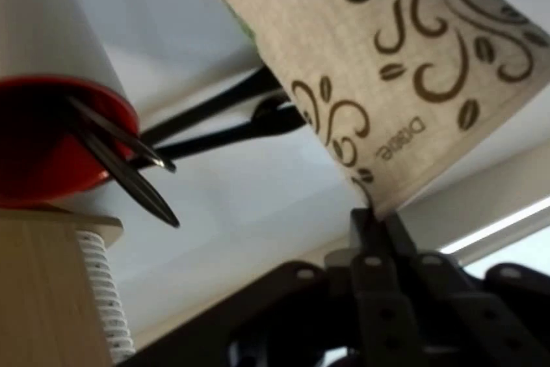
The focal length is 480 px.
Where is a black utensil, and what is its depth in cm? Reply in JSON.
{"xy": [92, 138], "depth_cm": 23.4}
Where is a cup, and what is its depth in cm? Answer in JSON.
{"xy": [9, 53], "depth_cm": 17.5}
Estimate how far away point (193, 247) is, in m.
0.705
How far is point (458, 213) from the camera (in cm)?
101.7
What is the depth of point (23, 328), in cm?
33.9
